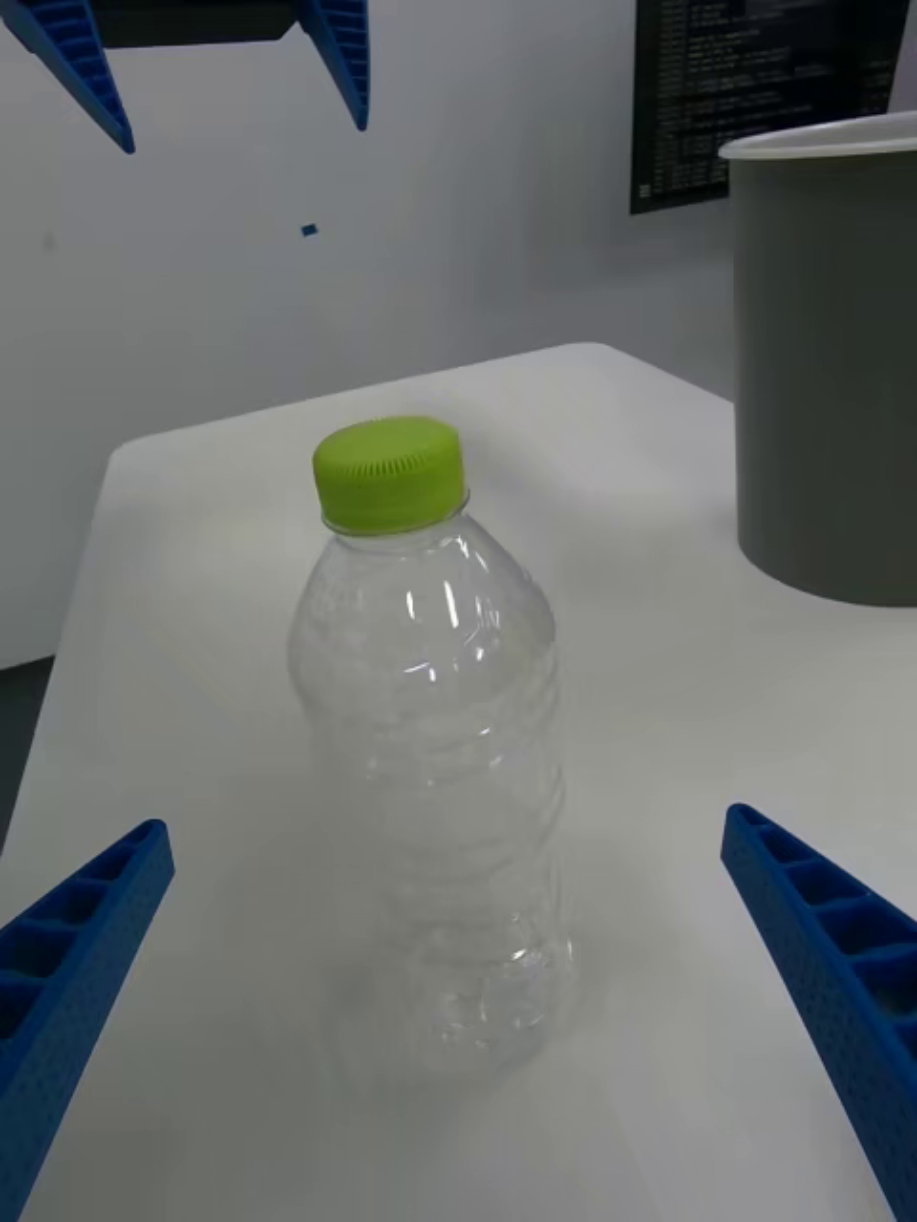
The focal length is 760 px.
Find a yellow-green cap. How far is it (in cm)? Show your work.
Pixel: (392, 472)
Edge pixels: (318, 487), (461, 463)
Size in pixels = √((461 - 318)² + (487 - 463)²) = 145 px
True size ≈ 2.9 cm
Depth = focal length × true size / size in pixels = 760 × 2.9 / 145 = 15.2 cm
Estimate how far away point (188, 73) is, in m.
1.35
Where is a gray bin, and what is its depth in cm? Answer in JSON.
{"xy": [826, 249], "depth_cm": 33.4}
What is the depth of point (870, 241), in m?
0.32
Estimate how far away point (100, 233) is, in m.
1.42
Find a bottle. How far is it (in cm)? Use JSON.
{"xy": [428, 684], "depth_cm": 15.5}
